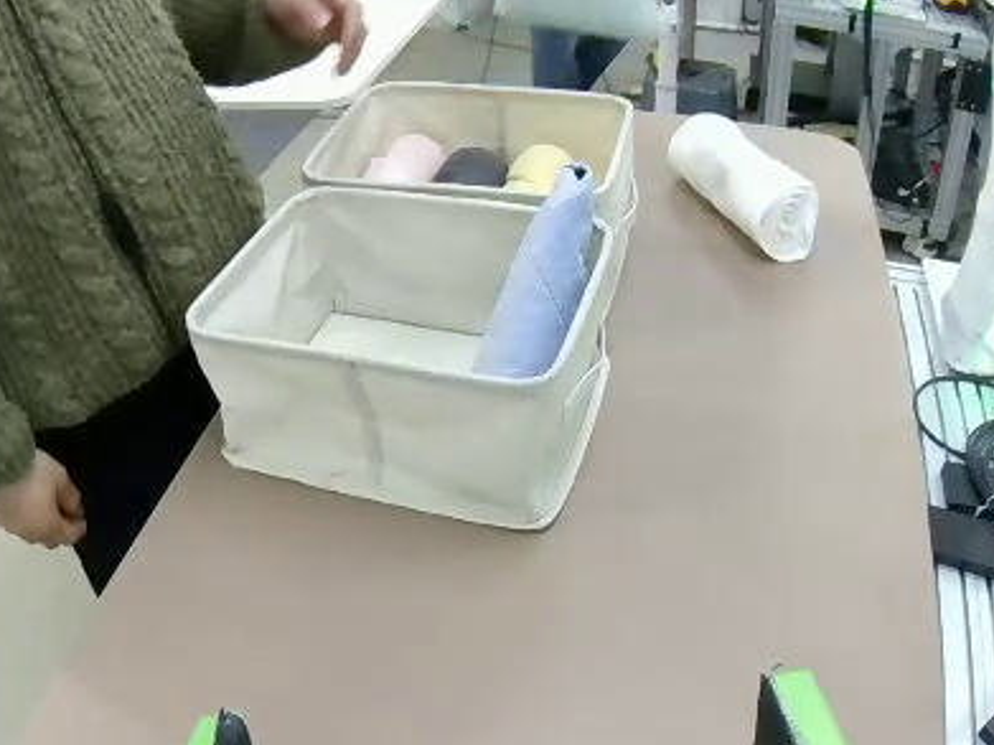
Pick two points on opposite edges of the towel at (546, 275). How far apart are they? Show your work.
True size: about 5.4 cm
Edge pixels: (514, 263), (583, 290)
Size in the image = sqrt((583 - 514)^2 + (290 - 263)^2) = 74 px
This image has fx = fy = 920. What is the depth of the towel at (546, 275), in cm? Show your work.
Distance from the camera = focal length * true size / size in the image = 920 * 5.4 / 74 = 67.1 cm
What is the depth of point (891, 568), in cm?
60.9
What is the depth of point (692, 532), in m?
0.653
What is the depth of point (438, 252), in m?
0.788
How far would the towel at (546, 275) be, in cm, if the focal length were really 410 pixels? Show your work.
Distance from the camera = focal length * true size / size in the image = 410 * 5.4 / 74 = 29.9 cm
